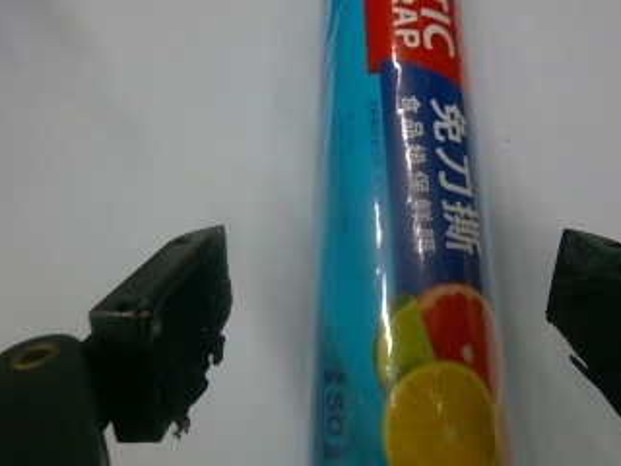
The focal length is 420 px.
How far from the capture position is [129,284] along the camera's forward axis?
2.89 inches

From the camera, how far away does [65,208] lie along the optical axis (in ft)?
0.630

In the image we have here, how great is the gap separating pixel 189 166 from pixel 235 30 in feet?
0.260

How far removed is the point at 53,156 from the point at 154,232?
63 millimetres

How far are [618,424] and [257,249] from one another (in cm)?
15.4

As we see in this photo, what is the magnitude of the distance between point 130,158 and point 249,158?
0.054 m

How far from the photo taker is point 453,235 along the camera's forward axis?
11.6cm

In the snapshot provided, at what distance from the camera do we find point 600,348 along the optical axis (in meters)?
0.074

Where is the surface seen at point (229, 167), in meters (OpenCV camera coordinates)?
(-0.036, -0.029, 0.193)

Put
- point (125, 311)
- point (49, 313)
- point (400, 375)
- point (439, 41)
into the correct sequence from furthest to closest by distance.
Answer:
point (49, 313)
point (439, 41)
point (400, 375)
point (125, 311)

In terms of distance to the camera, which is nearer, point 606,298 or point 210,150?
point 606,298

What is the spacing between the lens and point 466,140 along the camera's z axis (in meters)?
0.132

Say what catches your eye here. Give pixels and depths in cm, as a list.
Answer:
- roll (410, 241): 11.5 cm

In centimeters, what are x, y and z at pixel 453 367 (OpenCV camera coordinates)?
(3.6, 3.4, 10.4)

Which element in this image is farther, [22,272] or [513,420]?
[22,272]

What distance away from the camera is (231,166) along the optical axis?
19.3cm

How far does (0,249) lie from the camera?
18.8 cm

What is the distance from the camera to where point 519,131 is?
18.9 cm
